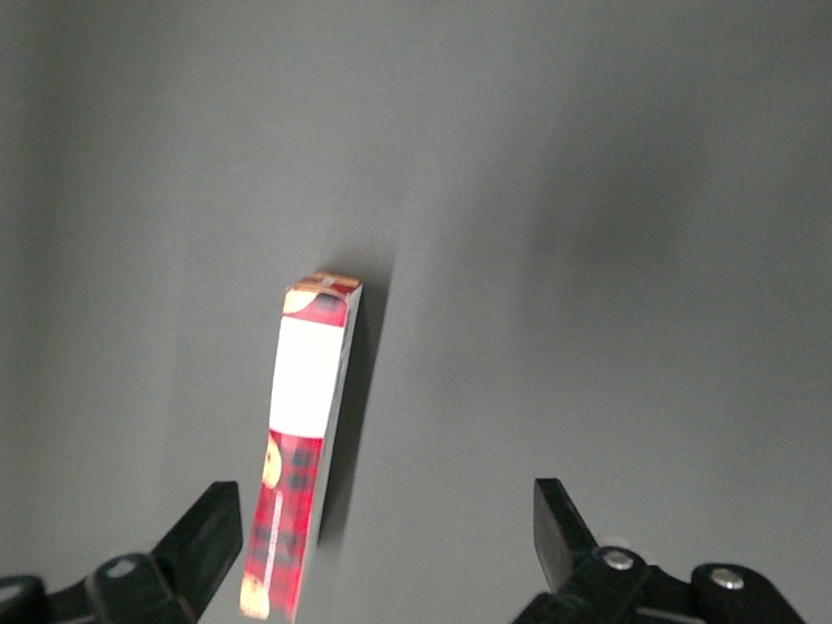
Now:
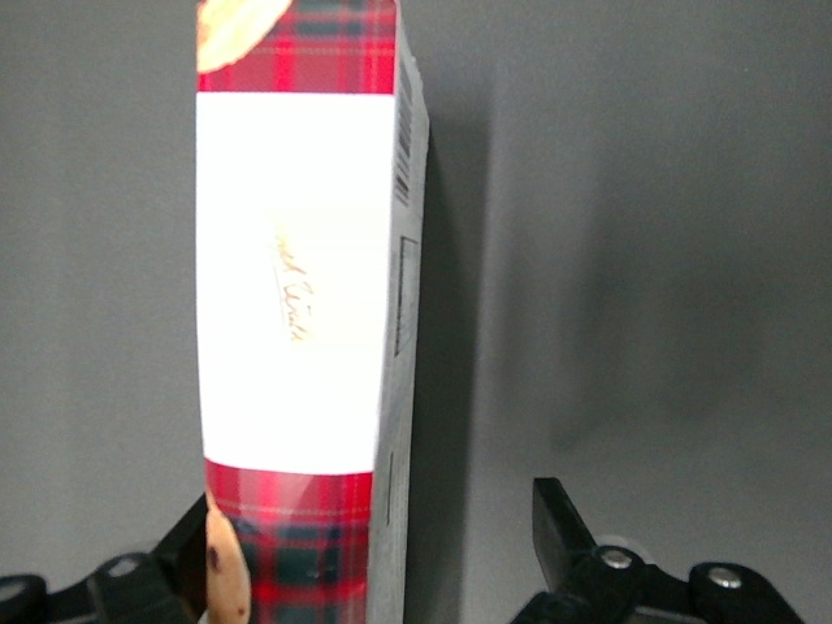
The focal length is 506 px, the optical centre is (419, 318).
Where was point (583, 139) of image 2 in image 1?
[423, 296]
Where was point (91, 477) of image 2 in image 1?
[175, 406]
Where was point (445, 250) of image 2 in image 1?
[358, 331]
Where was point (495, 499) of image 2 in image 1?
[365, 439]
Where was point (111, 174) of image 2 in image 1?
[207, 269]
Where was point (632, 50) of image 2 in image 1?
[447, 264]
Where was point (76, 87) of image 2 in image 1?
[196, 227]
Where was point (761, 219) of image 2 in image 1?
[489, 341]
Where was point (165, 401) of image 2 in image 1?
[218, 376]
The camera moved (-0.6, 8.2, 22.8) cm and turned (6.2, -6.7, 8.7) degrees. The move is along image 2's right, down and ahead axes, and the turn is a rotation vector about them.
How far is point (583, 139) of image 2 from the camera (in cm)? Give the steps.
Same point in image 1: (423, 296)
Lens distortion: small
Corrected for the turn = (423, 296) rotated by (-6.2, 6.7, -8.7) degrees = (483, 346)
Shift in y = 346 - 139 = 207 px
Pixels from centre = 346 - 318 = 28 px
Depth = (focal length × move down - pixels from centre × move ahead) / shift = (506 × 8.2 - 28 × 22.8) / 207 = (4149.2 - 638.4) / 207 = 3510.8 / 207 = 17.0 cm
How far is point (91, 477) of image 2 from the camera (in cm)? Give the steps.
Same point in image 1: (175, 406)
Lens distortion: small
Corrected for the turn = (175, 406) rotated by (-6.2, 6.7, -8.7) degrees = (258, 489)
Shift in x = 258 - 91 = 167 px
Pixels from centre = 258 - 419 = -161 px
Depth = (focal length × move right - pixels from centre × move ahead) / shift = (506 × (-0.6) - (-161) × 22.8) / 167 = (-303.6 - (-3670.8)) / 167 = 3367.2 / 167 = 20.2 cm
